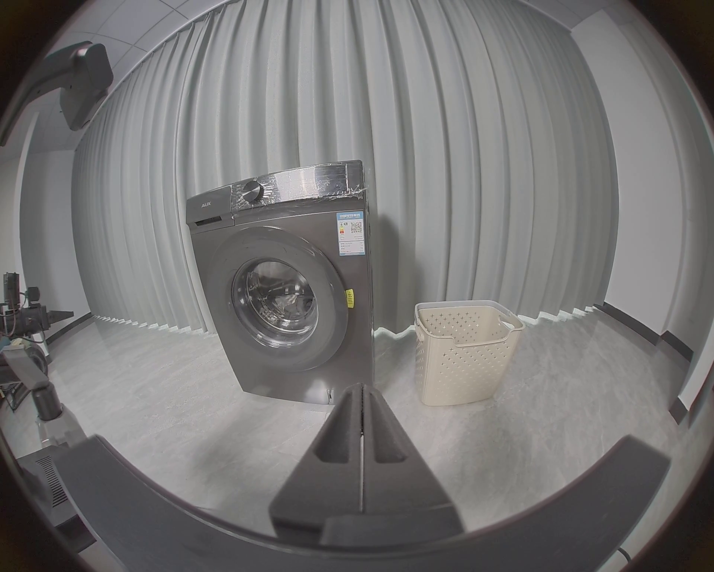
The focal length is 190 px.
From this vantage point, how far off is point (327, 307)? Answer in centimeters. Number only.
56.0
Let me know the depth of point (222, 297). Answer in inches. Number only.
22.7
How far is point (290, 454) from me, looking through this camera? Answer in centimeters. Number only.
50.3
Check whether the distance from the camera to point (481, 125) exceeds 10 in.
Yes
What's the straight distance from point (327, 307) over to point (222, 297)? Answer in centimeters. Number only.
37.6
